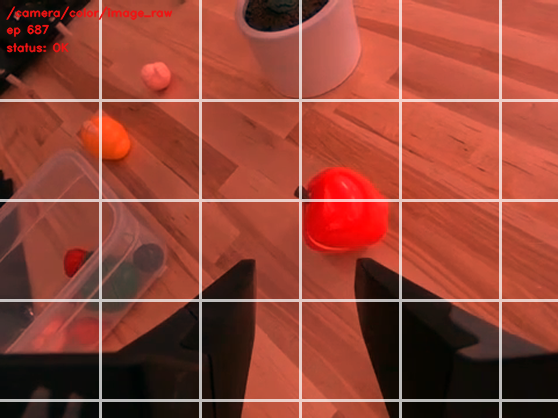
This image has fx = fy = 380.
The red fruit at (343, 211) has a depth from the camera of 23.9 centimetres.
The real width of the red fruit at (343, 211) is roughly 5.8 centimetres.
